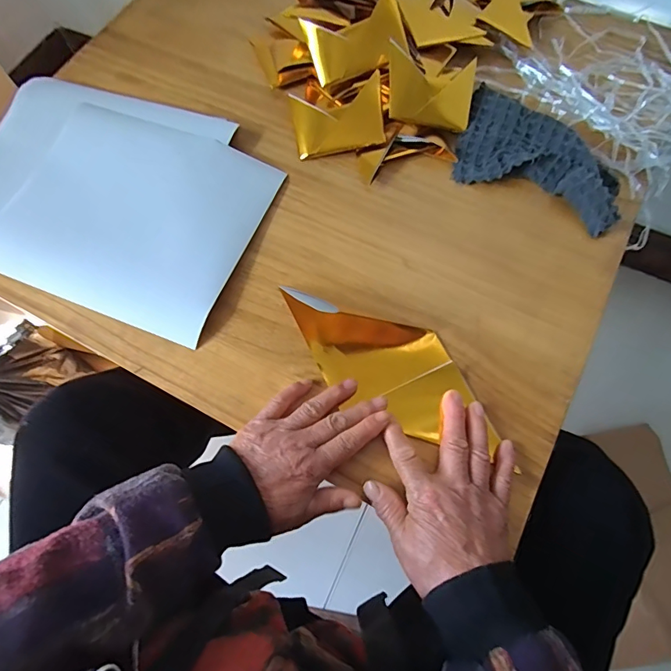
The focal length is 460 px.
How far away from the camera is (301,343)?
419 mm

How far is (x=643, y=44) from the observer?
1.766 ft

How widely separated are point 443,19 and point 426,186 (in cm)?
20.1

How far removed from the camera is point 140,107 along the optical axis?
1.600ft

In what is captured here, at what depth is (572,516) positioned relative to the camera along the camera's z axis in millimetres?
430

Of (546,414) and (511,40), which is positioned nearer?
(546,414)

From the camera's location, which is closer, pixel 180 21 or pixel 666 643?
pixel 180 21

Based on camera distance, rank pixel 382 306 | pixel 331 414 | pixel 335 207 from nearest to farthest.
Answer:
pixel 331 414 < pixel 382 306 < pixel 335 207

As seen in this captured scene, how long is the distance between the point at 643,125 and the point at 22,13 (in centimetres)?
122.6

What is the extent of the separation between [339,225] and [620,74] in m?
0.375

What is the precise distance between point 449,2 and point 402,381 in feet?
1.479

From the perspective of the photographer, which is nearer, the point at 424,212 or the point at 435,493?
the point at 435,493

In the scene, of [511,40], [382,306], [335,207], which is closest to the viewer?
[382,306]

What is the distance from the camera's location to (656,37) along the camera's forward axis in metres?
0.540

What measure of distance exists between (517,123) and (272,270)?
30.7cm

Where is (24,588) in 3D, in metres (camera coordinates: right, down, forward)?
(-0.181, 0.147, 0.266)

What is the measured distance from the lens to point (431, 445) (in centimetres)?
38.1

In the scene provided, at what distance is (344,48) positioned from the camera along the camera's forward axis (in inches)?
19.37

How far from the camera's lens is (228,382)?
1.321ft

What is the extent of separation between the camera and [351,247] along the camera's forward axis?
1.498ft

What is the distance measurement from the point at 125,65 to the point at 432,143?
1.278ft

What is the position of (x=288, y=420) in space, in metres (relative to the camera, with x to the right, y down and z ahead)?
(-0.039, 0.070, 0.376)

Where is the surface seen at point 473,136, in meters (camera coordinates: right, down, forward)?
(0.149, -0.214, 0.493)
